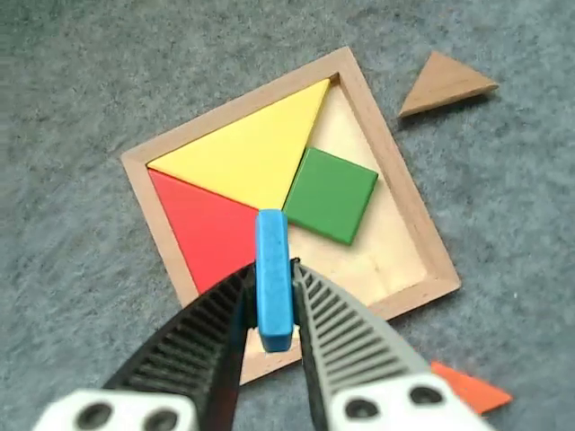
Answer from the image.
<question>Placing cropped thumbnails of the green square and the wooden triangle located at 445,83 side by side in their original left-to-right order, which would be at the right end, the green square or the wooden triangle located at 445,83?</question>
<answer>the wooden triangle</answer>
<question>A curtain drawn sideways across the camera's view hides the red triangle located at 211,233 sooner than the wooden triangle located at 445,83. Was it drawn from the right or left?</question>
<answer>left</answer>
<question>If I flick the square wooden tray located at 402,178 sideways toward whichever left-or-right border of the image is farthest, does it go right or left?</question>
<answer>left</answer>
